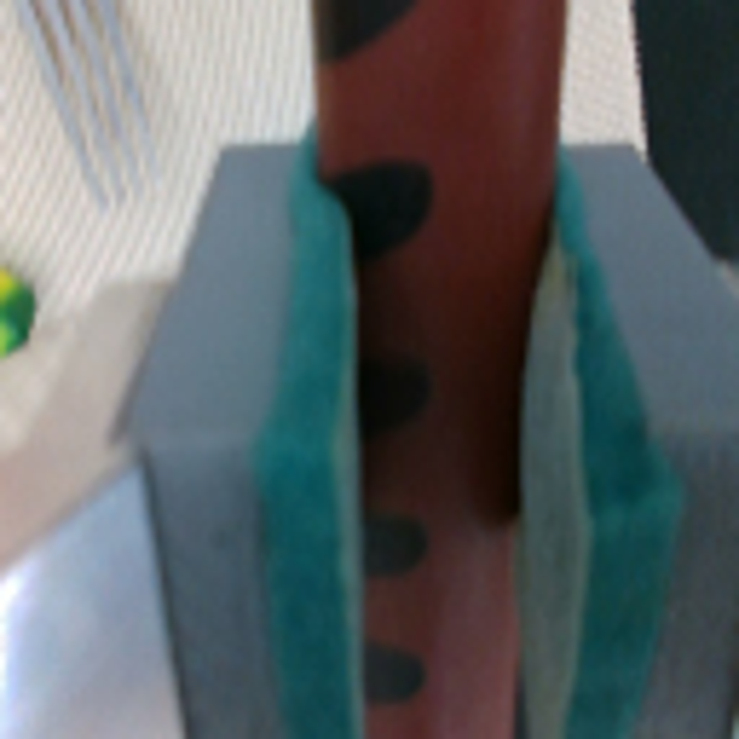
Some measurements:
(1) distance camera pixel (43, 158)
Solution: 198 millimetres
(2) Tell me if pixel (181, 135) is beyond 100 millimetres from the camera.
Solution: yes
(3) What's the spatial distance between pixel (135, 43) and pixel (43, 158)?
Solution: 36 millimetres
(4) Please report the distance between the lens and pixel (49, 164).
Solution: 198 millimetres
